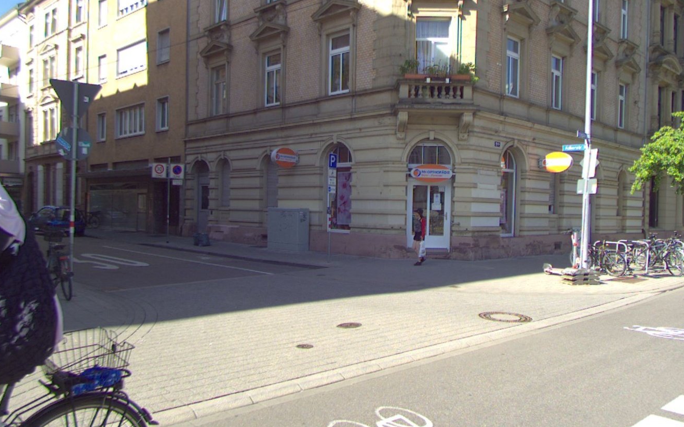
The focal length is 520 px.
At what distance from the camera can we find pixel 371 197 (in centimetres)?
1670

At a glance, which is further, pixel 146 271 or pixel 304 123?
pixel 304 123

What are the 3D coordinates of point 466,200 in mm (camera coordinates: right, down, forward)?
(3884, -405, 16139)

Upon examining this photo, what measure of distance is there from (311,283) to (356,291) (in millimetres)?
1463

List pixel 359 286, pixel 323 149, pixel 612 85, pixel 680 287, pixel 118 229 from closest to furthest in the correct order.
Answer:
pixel 359 286 → pixel 680 287 → pixel 323 149 → pixel 612 85 → pixel 118 229

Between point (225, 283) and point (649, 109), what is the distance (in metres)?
23.0

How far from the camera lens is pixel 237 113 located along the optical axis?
21.3 metres

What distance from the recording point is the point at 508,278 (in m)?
12.0

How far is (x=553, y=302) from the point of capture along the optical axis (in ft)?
29.7

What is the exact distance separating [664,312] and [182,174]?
17837 millimetres

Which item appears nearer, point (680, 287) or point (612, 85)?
point (680, 287)

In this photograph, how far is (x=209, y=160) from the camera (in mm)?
22688

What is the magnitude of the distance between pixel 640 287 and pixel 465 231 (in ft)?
18.6

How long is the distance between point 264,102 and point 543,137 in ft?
35.0

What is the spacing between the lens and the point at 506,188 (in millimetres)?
18462

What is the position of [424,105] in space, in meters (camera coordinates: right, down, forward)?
(2.42, -3.09, 15.21)

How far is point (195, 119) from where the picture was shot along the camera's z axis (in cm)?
2342

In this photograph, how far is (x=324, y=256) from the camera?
650 inches

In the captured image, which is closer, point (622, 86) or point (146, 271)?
point (146, 271)

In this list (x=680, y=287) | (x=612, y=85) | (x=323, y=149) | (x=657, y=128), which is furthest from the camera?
(x=657, y=128)

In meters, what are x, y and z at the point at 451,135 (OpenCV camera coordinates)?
(3.41, -2.35, 16.14)

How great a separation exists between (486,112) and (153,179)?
17109mm

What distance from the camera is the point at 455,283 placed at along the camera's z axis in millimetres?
11222
